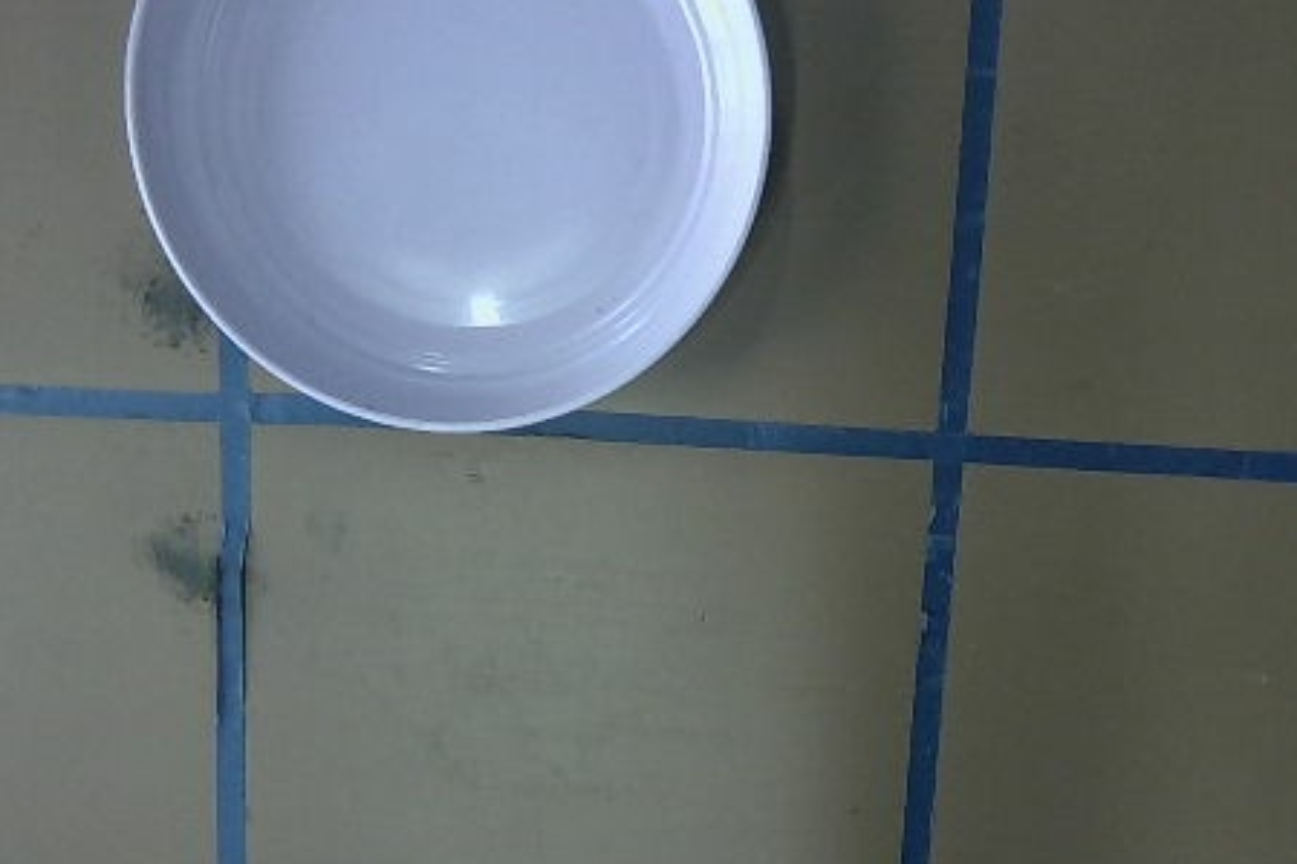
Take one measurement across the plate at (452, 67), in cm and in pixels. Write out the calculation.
True size ≈ 19.7 cm
Opposite edges: (128, 98), (769, 98)
Size in pixels = 769 - 128 = 641 px
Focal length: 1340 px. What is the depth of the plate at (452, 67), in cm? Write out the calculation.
Depth = focal length × true size / size in pixels = 1340 × 19.7 / 641 = 41.2 cm
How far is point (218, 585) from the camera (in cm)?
45.9
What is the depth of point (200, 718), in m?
0.466
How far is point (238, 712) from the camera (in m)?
0.465
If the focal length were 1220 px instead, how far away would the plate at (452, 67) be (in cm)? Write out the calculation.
Depth = focal length × true size / size in pixels = 1220 × 19.7 / 641 = 37.5 cm
